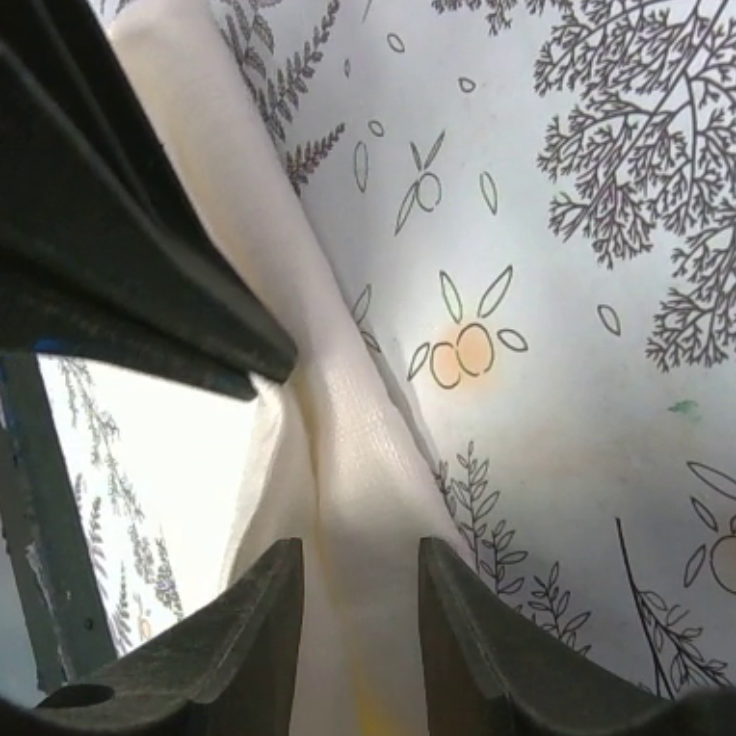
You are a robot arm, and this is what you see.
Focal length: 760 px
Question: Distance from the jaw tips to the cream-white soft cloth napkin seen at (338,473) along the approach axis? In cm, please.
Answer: 1.7 centimeters

